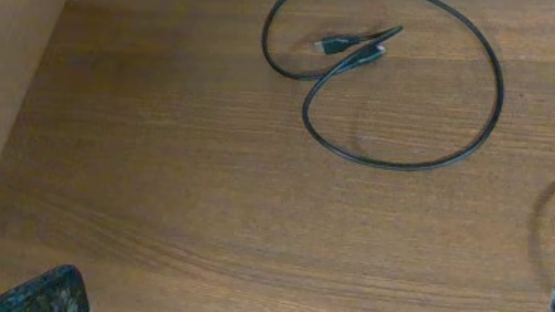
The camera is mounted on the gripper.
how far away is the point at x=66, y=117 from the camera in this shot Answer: Estimated at 0.717 meters.
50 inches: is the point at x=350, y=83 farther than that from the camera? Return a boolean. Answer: false
